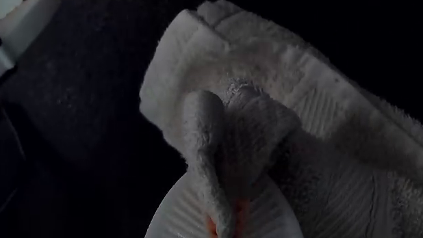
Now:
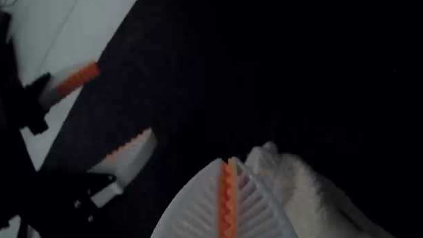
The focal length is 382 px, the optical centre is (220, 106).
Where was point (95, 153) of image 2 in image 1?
[30, 64]
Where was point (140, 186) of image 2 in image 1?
[71, 88]
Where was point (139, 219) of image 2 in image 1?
[71, 129]
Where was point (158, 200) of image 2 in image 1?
[89, 101]
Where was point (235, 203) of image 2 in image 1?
moved
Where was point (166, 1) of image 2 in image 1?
out of view
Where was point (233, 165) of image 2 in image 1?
moved
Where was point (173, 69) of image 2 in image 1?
out of view
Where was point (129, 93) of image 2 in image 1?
out of view
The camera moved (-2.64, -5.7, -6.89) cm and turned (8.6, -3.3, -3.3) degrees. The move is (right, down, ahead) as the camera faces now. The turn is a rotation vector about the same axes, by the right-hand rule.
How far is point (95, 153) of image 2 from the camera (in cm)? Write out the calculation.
Match in image 1: (30, 64)
Lens distortion: too large to triangulate
Depth by eye ≈ 42.5 cm
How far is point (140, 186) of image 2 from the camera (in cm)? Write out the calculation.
Match in image 1: (71, 88)
Lens distortion: too large to triangulate
Depth by eye ≈ 36.6 cm
